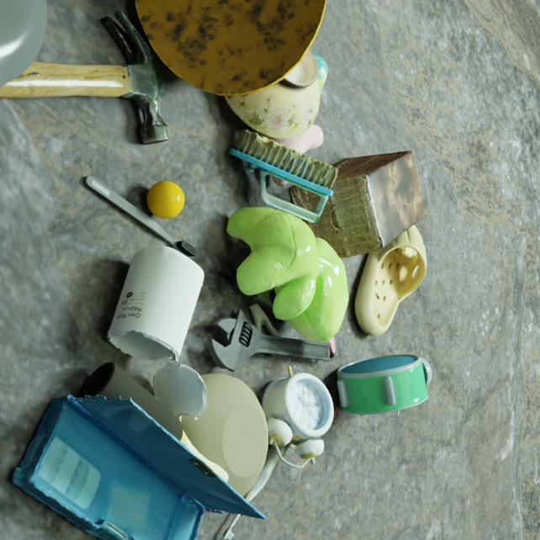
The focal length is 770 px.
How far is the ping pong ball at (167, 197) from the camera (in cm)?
82.5
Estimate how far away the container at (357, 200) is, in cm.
110.6
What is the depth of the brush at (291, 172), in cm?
95.9
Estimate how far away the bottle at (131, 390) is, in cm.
76.9
